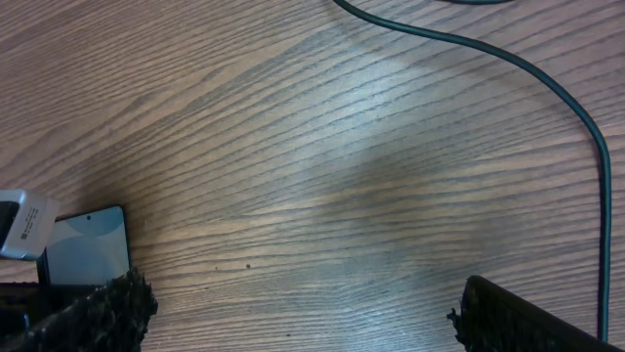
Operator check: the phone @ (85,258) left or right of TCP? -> Left
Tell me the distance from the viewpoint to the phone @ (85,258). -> 25.1cm
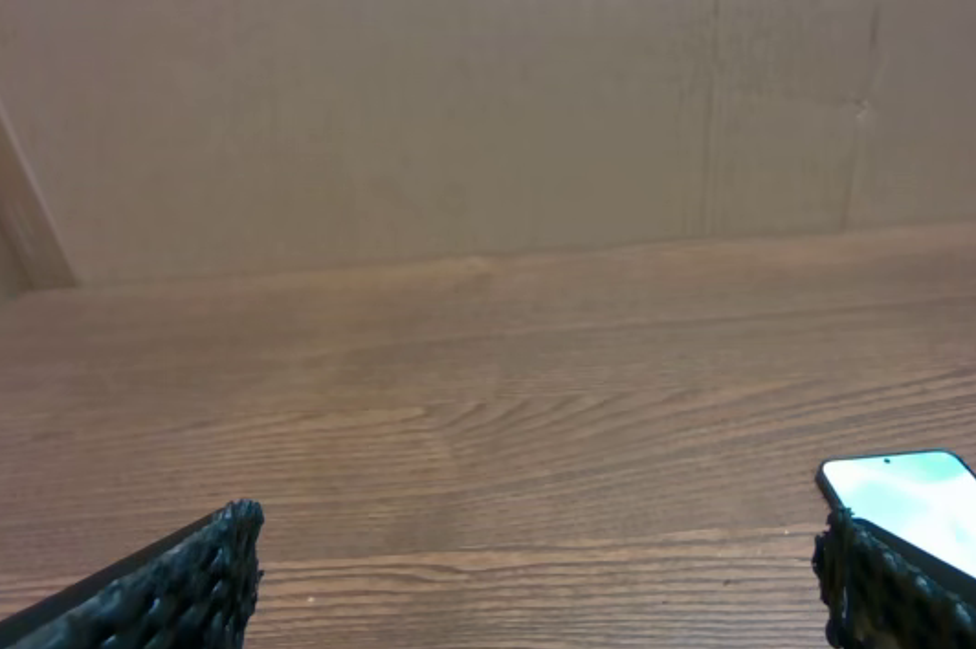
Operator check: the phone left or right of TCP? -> Right
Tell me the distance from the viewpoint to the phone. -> 29.7cm
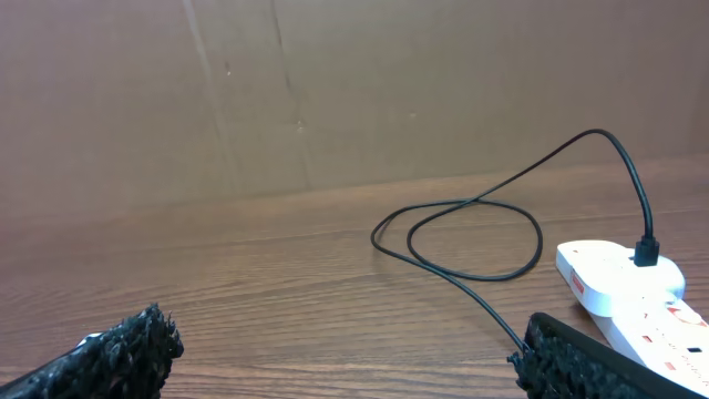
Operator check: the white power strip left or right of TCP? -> Right
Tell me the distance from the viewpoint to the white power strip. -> 26.1cm
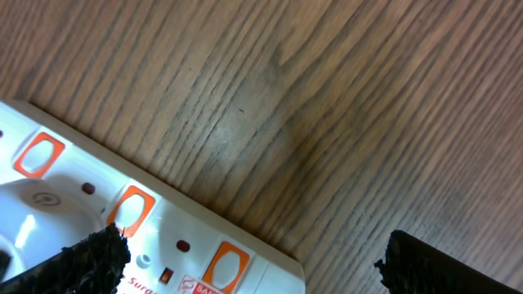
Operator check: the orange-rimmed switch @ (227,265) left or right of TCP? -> Left
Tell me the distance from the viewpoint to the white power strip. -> 12.7cm
